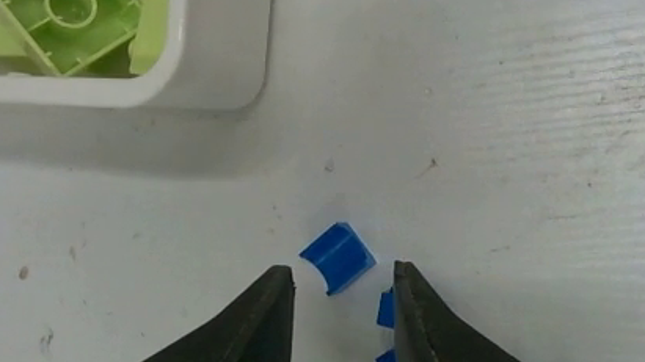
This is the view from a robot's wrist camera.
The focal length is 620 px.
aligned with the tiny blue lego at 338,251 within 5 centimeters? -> yep
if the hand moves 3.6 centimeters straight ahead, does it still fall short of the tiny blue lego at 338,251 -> nope
